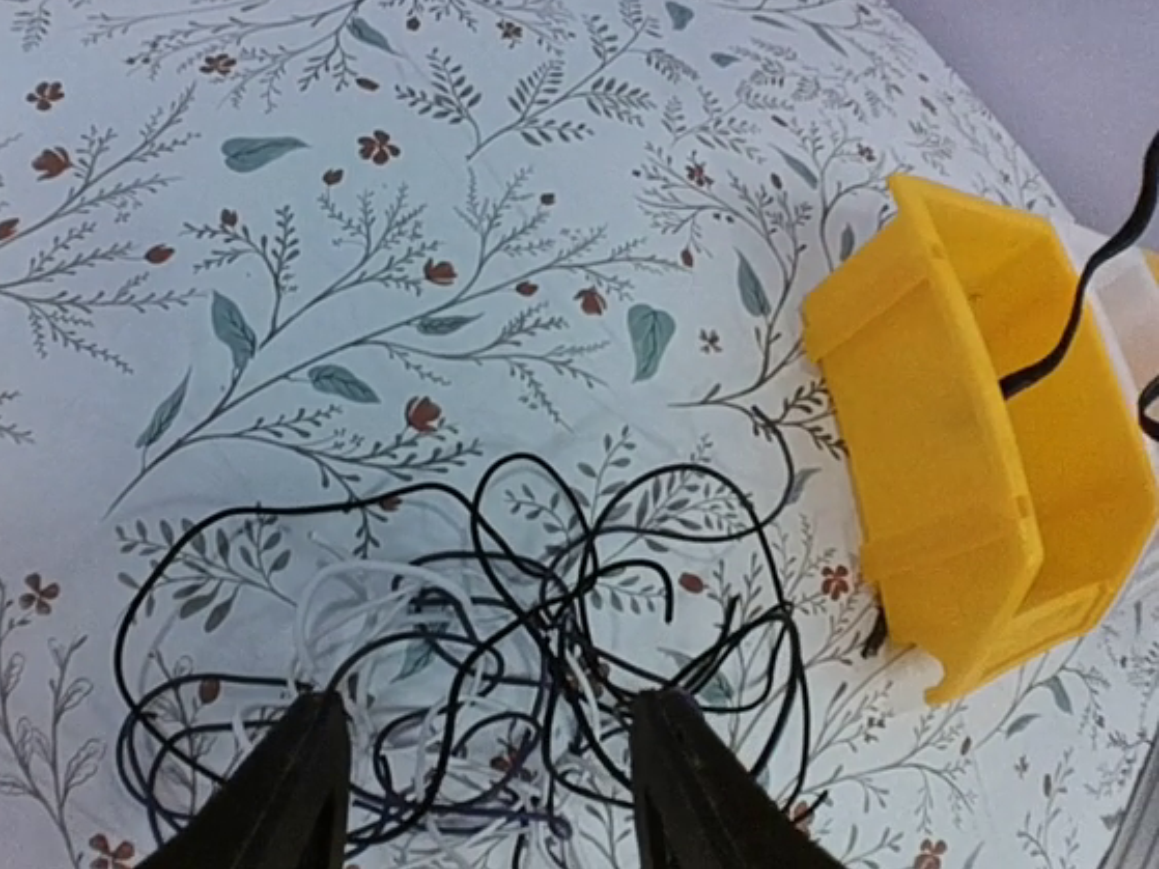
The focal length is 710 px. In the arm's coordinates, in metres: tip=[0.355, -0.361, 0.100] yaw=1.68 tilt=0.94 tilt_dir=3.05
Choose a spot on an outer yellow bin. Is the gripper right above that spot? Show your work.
Outer yellow bin: pixel (1008, 511)
Where the gripper would land: (397, 710)
Offset right in the image ≈ 0.162 m
Offset up in the image ≈ 0.042 m
Image right, in the arm's axes = (cos(yaw), sin(yaw)) = (cos(1.68), sin(1.68)) = (-0.109, 0.994)
Image up, in the arm's axes = (-sin(yaw), cos(yaw)) = (-0.994, -0.109)
Move = offset right · image right + offset up · image up = 0.162 · (-0.109, 0.994) + 0.042 · (-0.994, -0.109) = (-0.059, 0.156) m
Goal = tip + move = (0.355, -0.361) + (-0.059, 0.156) = (0.296, -0.205) m
Length of the move = √((-0.059)² + 0.156²) = 0.167 m
Lined up (within 0.02 m)? 0.167 ≥ 0.02, so no
